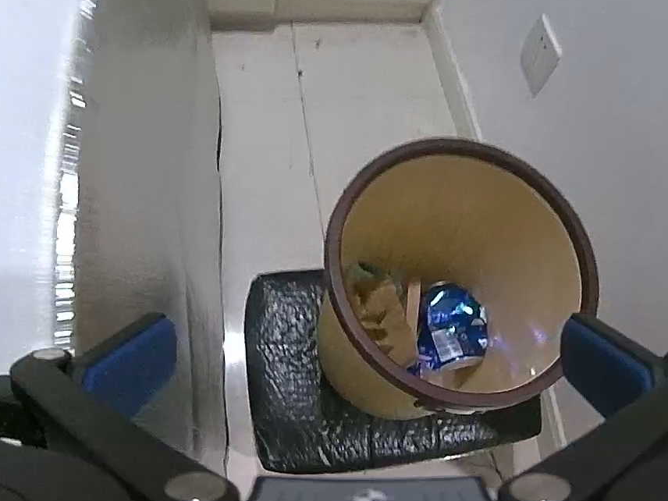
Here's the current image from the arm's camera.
### Could the gripper sweep through the whole right half of the photo and hit the blue foil wrapper?
(a) yes (b) no
(a) yes

### Of two statements, 'the blue foil wrapper is left of the centre' and 'the blue foil wrapper is right of the centre', which is true, the first or the second?
(a) the second (b) the first
(a) the second

### If you moved each item into the custom-cut foam slot meant for the other, which would refuse to go in, the blue foil wrapper or the beige bin at (457,211)?
(a) the beige bin (b) the blue foil wrapper
(a) the beige bin

### Is this statement false or true: the blue foil wrapper is smaller than the beige bin at (457,211) in real life?
(a) false (b) true
(b) true

### To centre the beige bin at (457,211) in the next shot, should the wrist yaw right or left?
(a) right (b) left
(a) right

